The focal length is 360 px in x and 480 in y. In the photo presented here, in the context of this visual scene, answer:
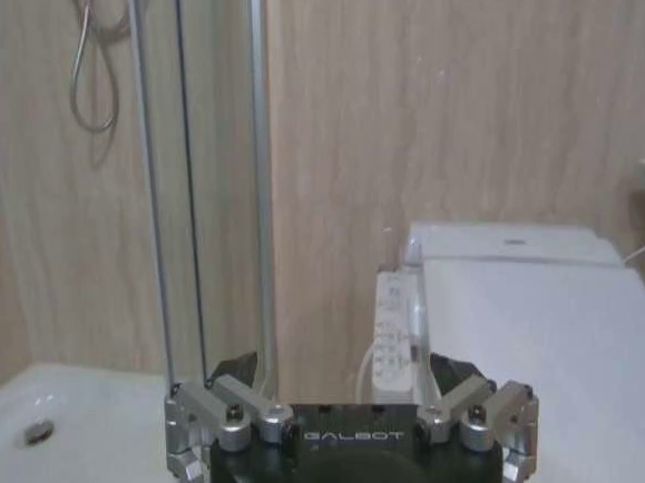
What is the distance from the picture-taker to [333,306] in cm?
107.9

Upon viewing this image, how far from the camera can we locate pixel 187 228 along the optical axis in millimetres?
678

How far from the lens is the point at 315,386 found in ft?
3.67

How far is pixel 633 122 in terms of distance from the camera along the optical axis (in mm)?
872

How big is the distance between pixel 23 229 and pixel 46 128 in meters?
0.27

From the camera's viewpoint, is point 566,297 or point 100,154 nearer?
point 566,297

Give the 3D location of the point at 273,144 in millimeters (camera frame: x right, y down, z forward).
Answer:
(-136, -203, 1026)

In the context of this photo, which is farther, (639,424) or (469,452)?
(639,424)

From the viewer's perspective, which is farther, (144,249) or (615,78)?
(144,249)

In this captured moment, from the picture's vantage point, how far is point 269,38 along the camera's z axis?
3.184 feet

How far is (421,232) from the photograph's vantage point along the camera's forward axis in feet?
2.76

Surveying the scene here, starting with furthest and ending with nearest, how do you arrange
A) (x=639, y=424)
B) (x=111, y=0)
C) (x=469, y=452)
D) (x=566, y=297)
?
(x=111, y=0), (x=566, y=297), (x=639, y=424), (x=469, y=452)

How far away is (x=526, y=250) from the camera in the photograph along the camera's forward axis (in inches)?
27.97

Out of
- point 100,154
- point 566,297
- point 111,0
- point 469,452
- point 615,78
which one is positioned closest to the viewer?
point 469,452

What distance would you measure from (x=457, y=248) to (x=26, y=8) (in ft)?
4.16

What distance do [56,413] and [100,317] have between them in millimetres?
239

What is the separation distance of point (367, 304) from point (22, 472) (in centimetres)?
96.2

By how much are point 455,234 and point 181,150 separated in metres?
0.56

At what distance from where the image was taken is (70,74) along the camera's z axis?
107.9cm

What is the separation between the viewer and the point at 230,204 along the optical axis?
99.6 cm

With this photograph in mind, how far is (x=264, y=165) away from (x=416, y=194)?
0.42m

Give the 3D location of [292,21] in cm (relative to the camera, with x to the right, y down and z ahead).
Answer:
(-7.7, -42.6, 95.3)

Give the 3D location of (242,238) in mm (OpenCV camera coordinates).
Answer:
(-222, -5, 1021)
